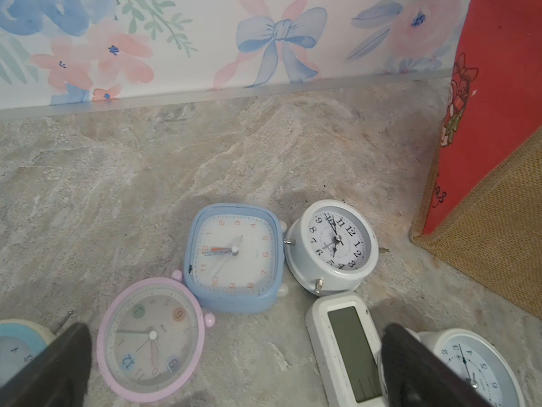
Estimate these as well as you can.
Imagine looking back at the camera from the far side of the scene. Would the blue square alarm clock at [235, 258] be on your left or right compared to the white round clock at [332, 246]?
right
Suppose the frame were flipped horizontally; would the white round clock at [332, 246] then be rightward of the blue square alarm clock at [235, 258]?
no
